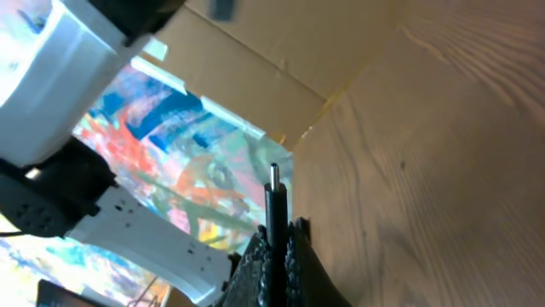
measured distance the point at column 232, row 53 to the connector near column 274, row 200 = 30 inches.
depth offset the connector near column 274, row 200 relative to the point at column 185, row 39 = -27 inches.
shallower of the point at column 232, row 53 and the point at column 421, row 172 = The point at column 421, row 172.
